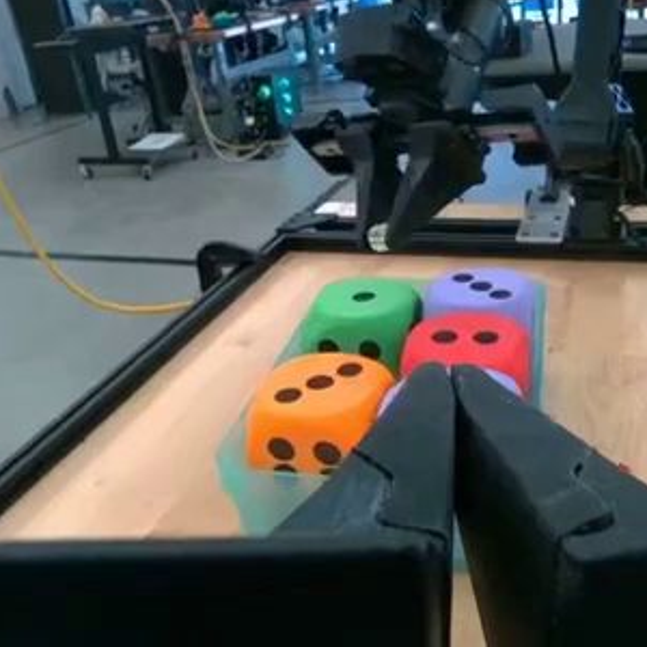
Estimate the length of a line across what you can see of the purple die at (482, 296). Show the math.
Physical size ≈ 8.0 cm
Opposite edges: (428, 287), (532, 305)
Size in pixels = √((532 − 428)² + (305 − 287)²) = 106 px
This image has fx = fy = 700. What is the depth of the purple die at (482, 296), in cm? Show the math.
Depth = focal length × physical size ÷ size in pixels = 700 × 8.0 ÷ 106 = 52.8 cm
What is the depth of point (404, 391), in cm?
9.7
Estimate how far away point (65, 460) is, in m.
0.519
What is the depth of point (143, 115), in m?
5.470
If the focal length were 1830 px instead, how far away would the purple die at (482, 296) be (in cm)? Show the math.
Depth = focal length × physical size ÷ size in pixels = 1830 × 8.0 ÷ 106 = 138.1 cm
